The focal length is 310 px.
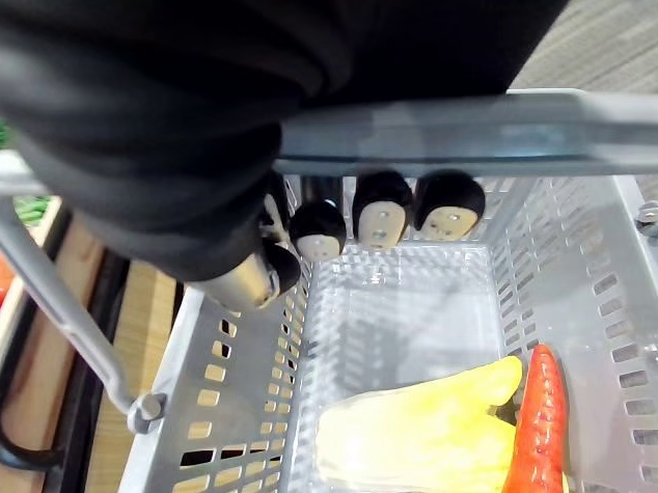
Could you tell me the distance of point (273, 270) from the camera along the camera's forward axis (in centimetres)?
9.6

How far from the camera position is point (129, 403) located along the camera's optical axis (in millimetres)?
137

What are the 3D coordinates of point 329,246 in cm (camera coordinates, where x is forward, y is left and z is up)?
(9.5, 0.0, 0.0)

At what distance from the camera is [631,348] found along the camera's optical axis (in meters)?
0.16

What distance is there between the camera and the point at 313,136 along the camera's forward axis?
76mm

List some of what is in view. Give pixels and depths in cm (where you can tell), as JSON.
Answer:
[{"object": "yellow corn cob", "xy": [417, 438]}, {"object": "basket", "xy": [210, 375], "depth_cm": 17.7}, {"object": "carrot", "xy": [539, 432], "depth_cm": 20.1}]

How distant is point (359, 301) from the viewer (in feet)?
1.15

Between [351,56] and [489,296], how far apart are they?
330 millimetres

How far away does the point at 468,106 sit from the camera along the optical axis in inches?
2.81

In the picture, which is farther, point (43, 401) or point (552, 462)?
point (43, 401)

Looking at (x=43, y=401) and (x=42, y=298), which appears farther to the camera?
(x=43, y=401)

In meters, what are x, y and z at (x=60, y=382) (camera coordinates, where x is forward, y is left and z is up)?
(0.313, 0.281, -0.142)

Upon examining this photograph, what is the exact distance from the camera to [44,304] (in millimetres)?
111

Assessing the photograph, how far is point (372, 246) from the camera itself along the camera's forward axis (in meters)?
0.10

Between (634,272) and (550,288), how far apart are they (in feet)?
0.25

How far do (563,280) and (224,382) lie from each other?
235 mm

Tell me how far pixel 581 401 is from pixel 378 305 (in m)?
0.19
